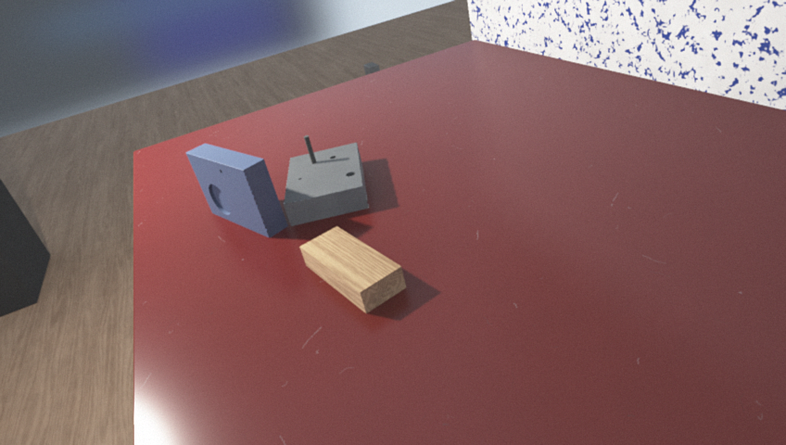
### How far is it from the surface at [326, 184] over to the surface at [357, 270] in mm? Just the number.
200

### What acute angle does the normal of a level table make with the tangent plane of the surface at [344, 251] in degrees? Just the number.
90

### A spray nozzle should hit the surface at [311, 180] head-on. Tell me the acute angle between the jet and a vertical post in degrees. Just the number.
0

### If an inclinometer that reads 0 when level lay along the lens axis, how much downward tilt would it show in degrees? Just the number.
31

